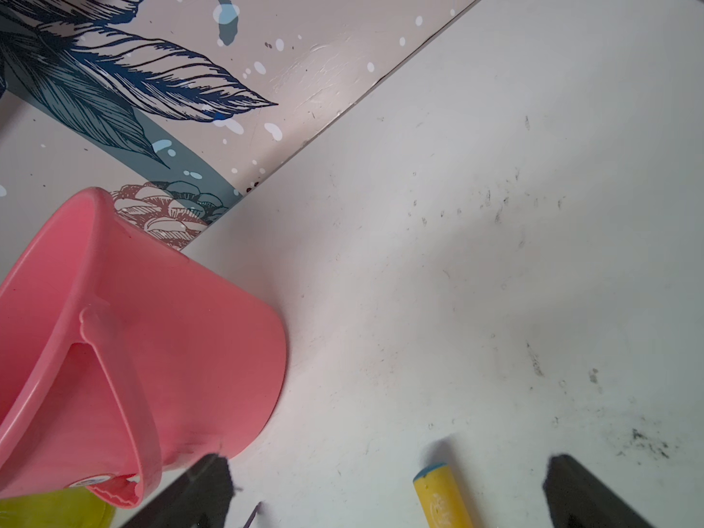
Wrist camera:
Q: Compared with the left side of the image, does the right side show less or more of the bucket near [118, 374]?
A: Less
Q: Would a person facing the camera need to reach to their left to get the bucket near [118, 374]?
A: No
